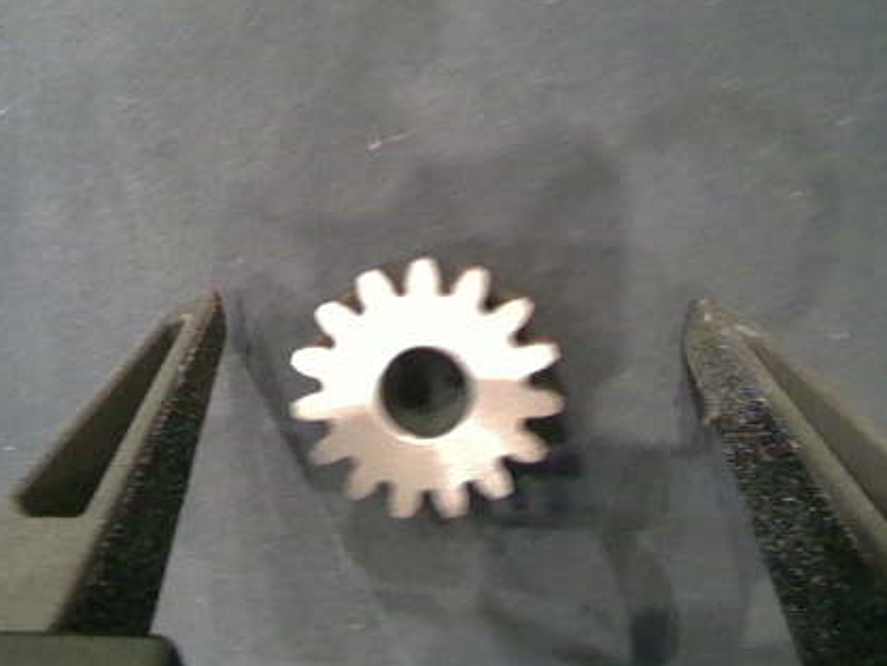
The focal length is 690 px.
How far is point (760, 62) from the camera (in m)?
0.122
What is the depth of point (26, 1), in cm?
12.7
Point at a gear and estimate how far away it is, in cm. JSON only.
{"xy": [429, 399], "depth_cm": 12.9}
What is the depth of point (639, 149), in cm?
12.5
